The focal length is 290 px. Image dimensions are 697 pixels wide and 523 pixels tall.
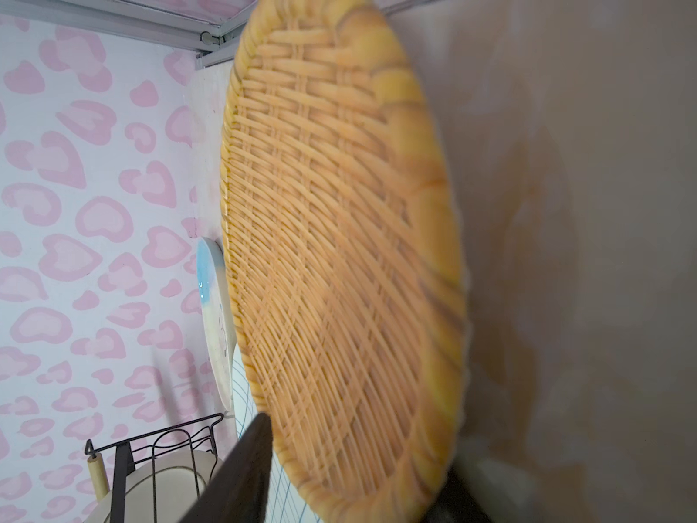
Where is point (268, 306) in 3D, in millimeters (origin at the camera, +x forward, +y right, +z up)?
(159, -45, -23)

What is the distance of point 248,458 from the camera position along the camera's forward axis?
0.246ft

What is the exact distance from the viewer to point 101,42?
362 millimetres

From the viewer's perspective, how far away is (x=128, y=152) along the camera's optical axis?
0.420 meters

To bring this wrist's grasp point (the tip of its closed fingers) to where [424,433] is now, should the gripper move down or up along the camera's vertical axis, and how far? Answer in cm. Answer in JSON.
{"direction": "up", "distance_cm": 1.8}

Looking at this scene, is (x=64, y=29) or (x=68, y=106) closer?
(x=64, y=29)

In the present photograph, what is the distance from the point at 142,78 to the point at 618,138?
1.740ft

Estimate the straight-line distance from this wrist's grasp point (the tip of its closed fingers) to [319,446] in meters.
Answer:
0.034

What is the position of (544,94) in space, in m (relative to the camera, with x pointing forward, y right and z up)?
(0.055, 0.035, 0.028)

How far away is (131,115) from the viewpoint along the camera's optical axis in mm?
406

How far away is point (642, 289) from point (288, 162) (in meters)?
0.109

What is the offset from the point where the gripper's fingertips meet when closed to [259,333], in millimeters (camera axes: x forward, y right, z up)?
(77, -47, 11)

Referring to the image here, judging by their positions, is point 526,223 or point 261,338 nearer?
point 526,223

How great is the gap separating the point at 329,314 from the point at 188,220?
0.485 meters

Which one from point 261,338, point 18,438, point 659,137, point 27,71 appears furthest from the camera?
point 18,438

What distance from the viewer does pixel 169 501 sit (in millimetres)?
415

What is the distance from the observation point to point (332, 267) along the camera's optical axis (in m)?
0.105

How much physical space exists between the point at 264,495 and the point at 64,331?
58.9cm

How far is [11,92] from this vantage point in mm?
336

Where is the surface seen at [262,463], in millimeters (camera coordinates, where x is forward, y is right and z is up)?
(85, -26, -56)

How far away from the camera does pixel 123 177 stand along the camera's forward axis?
1.403 feet

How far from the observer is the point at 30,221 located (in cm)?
39.0

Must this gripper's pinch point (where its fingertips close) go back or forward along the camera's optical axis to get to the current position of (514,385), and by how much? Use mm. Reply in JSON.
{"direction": "back", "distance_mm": 26}

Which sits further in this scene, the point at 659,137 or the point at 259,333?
the point at 259,333

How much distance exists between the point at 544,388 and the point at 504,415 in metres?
0.013

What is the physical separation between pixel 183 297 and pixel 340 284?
551 mm

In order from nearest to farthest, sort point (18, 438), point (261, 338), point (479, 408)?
point (479, 408) < point (261, 338) < point (18, 438)
